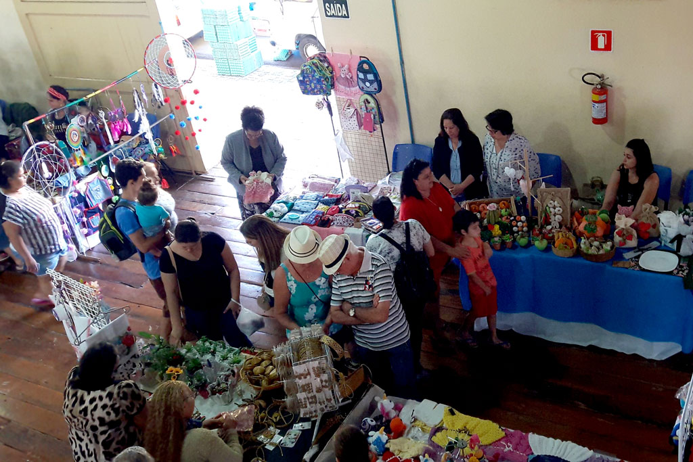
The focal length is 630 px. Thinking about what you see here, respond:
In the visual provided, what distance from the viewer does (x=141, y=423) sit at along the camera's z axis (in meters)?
3.33

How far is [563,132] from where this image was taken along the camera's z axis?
216 inches

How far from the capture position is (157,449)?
9.80ft

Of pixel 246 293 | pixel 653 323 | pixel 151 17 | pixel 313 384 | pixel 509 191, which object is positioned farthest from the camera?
pixel 151 17

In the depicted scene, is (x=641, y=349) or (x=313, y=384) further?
(x=641, y=349)

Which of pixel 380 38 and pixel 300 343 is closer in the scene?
pixel 300 343

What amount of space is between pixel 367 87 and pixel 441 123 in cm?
115

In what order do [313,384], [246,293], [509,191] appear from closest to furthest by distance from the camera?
[313,384], [509,191], [246,293]

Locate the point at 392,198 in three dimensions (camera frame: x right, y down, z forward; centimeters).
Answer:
(41, -29, 562)

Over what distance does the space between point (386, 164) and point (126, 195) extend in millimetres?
2879

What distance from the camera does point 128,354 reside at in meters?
4.09

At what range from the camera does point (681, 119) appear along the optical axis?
4938 millimetres

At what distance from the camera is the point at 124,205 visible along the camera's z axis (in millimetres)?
4758

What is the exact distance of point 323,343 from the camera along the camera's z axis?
3.59 meters

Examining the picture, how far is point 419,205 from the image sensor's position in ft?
15.4

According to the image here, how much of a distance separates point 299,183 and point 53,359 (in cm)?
278

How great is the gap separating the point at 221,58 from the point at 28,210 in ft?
22.7

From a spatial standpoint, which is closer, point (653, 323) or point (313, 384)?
point (313, 384)

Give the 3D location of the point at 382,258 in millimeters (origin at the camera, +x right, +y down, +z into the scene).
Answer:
(215, 161, 3766)

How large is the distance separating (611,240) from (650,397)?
43.0 inches

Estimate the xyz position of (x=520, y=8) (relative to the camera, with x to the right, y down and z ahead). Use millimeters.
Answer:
(1414, -1814, 5160)

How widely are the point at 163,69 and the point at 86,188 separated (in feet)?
5.80

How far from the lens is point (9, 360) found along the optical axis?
5.74 meters
